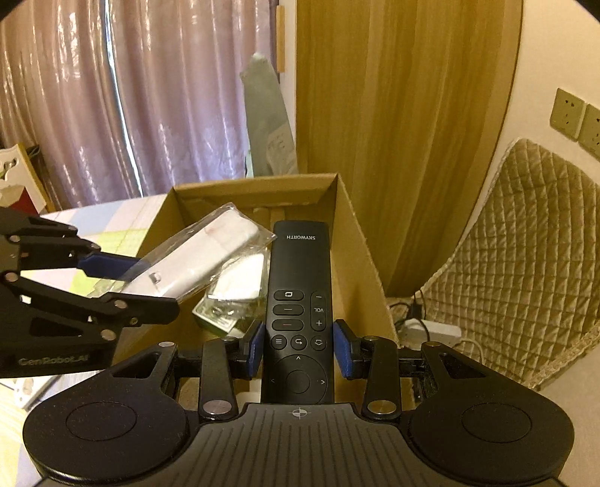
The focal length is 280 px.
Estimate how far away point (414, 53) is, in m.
0.39
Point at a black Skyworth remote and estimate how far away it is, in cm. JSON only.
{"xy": [300, 277], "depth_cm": 15.9}
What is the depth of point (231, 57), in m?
0.99
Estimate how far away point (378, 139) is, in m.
0.52
